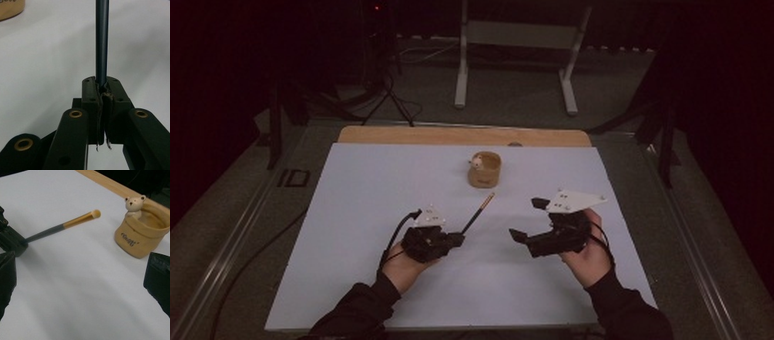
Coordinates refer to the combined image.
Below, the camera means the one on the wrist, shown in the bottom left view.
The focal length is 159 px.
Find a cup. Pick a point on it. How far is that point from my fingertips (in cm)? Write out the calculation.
Where the fingertips would meet: pixel (76, 261), depth ≈ 11.2 cm
Cup: pixel (142, 234), depth ≈ 26.6 cm
Forward = object depth − fingertip depth = 26.6 − 11.2 = 15.4 cm
Right of the fingertips ≈ 12.3 cm
Down from the fingertips ≈ -3.8 cm
Straight-line distance = √(forward² + right² + down²) = √(15.4² + 12.3² + (-3.8)²) = 20.1 cm
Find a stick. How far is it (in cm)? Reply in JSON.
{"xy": [62, 228], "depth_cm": 18.0}
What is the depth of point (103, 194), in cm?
46.0
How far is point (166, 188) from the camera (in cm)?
176.5
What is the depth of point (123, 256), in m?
0.312
